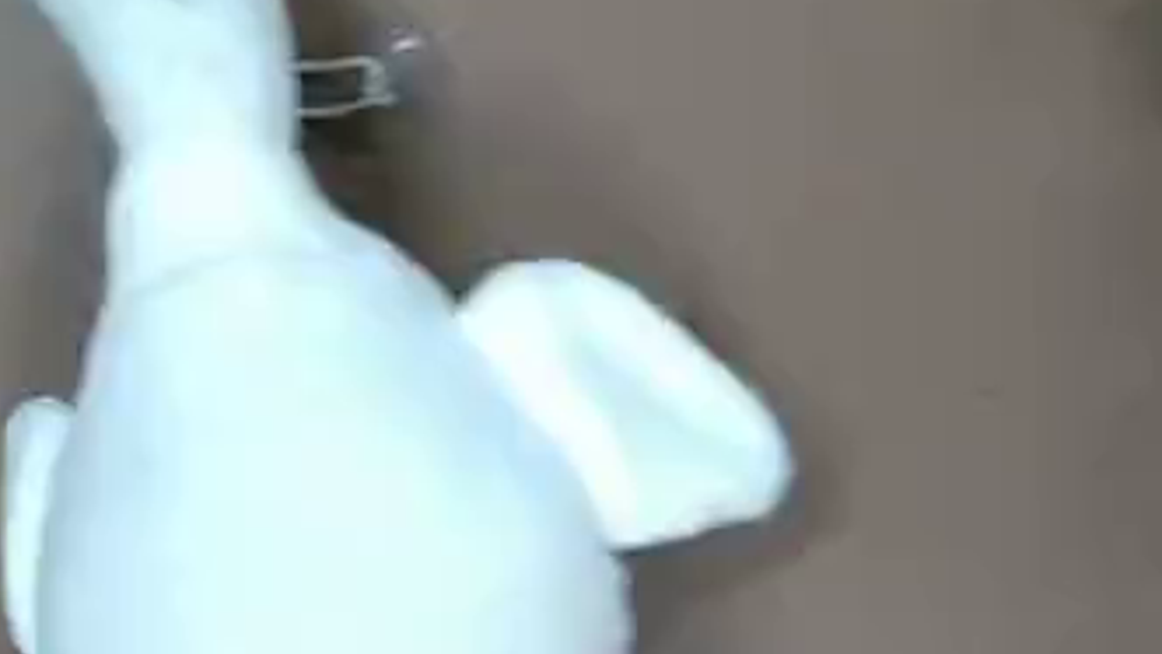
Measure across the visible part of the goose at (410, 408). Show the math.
Physical size ≈ 13.4 cm
Endpoints: (9, 440), (738, 382)
Apparent size = √((738 − 9)² + (440 − 382)²) = 731 px
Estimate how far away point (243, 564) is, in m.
0.21
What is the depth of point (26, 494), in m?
0.24
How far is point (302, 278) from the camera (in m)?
0.23
